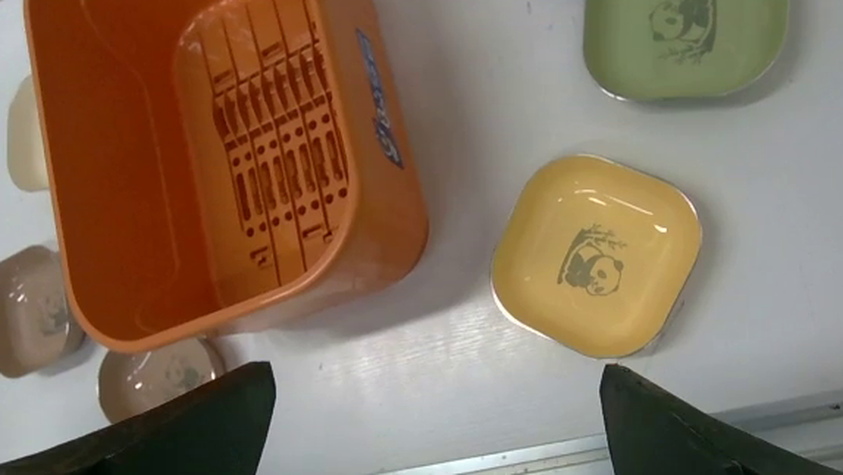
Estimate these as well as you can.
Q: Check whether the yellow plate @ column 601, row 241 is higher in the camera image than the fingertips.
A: Yes.
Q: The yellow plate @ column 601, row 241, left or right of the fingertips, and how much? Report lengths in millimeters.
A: Just about 123 mm right.
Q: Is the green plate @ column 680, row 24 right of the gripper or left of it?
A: Right, that's it.
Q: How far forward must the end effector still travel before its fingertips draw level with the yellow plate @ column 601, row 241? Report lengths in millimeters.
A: 264 mm forward.
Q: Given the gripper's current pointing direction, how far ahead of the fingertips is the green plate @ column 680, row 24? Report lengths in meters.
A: Approx. 0.39 m.
